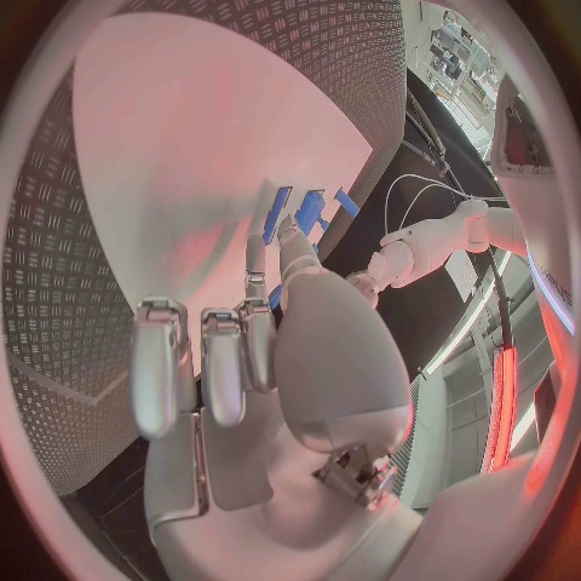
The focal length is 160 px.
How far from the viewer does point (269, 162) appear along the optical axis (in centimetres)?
10.3

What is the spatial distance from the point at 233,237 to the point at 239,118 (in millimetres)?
78

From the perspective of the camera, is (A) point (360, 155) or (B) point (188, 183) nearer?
(B) point (188, 183)

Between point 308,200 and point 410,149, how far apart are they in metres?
0.74

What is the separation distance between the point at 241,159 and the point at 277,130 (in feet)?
0.10

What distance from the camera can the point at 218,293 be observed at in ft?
0.56

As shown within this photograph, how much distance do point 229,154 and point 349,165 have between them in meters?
0.22

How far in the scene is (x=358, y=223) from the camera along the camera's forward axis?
75.0 cm

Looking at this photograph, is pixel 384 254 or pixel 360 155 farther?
pixel 384 254

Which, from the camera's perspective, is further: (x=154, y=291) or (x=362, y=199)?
(x=362, y=199)

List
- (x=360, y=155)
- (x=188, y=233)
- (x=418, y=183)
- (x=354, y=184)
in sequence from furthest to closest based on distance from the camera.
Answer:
(x=418, y=183), (x=354, y=184), (x=360, y=155), (x=188, y=233)

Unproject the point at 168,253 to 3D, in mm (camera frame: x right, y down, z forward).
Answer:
(-72, -18, 85)

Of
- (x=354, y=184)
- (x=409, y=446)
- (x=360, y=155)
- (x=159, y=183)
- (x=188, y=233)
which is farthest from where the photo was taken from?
(x=409, y=446)

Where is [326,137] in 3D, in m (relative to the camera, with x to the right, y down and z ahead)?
(0.040, -0.119, 0.129)

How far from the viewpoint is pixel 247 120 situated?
0.224 feet

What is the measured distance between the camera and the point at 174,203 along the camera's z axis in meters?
0.07

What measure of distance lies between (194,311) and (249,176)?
0.388 feet

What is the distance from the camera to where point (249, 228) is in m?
0.14

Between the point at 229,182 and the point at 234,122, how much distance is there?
0.03 metres

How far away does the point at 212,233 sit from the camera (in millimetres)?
107

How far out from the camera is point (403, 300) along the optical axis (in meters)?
0.88

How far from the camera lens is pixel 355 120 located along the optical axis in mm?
145

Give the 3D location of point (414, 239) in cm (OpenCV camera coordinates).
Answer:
(33.1, -10.5, 33.0)
